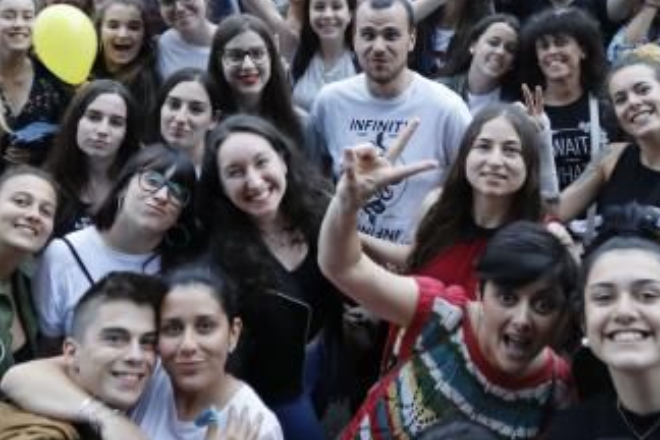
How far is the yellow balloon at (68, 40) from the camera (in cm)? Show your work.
Endpoints: (66, 4), (66, 84)
True size ≈ 32.5 cm
Size in pixels = 84 - 4 = 80 px
Focal length ≈ 920 px
Distance = focal length * true size / size in pixels = 920 * 32.5 / 80 = 373.8 cm
